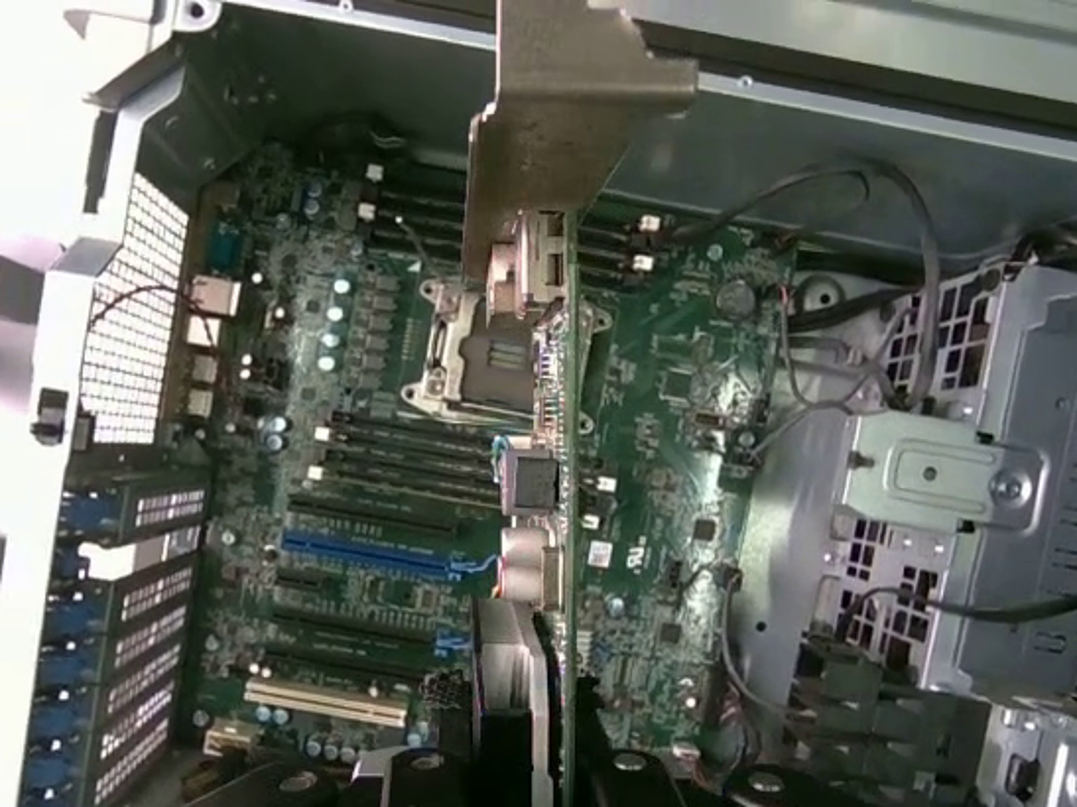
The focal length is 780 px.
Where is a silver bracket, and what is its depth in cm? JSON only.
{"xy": [924, 473], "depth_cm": 33.9}
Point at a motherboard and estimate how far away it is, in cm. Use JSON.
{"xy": [355, 402], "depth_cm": 41.5}
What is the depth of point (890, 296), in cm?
42.6
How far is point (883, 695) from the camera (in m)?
0.349
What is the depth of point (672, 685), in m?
0.423
